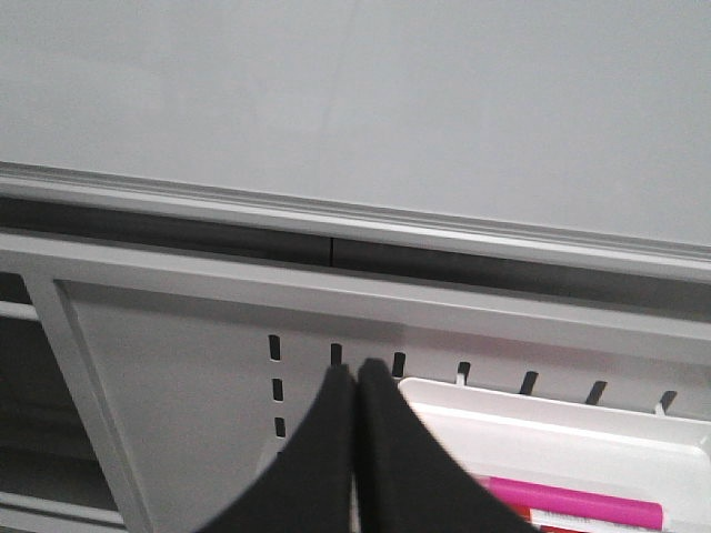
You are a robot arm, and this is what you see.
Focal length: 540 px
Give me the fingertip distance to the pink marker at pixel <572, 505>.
approx. 22.1 cm
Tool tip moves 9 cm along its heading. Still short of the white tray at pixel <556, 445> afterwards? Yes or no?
yes
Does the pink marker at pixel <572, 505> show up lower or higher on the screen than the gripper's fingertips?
lower
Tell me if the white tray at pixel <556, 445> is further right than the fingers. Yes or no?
yes
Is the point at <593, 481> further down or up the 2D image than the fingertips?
down
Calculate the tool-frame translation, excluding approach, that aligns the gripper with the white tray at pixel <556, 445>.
right: 11.2 cm, then down: 13.8 cm
